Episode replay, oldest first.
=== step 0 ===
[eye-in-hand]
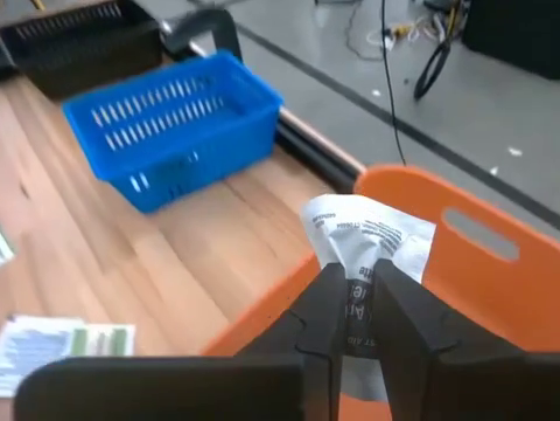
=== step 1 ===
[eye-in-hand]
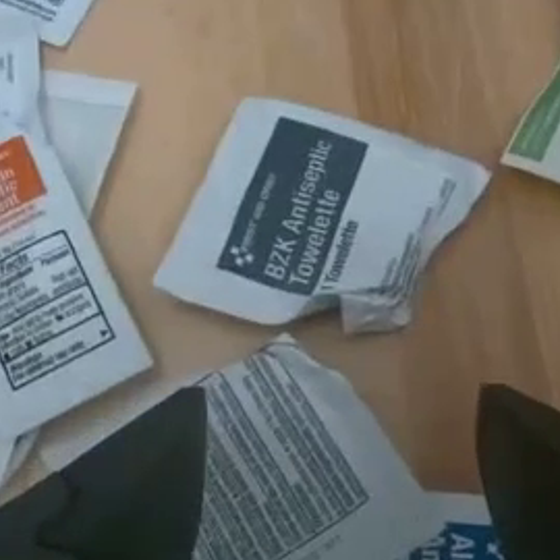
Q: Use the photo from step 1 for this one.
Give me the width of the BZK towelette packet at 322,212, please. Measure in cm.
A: About 4.8 centimetres, judging by the image.
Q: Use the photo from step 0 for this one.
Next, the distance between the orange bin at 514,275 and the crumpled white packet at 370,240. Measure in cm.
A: Roughly 14.1 centimetres in a straight line.
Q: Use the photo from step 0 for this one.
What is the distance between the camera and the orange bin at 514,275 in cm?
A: I'd estimate 21.1 centimetres.
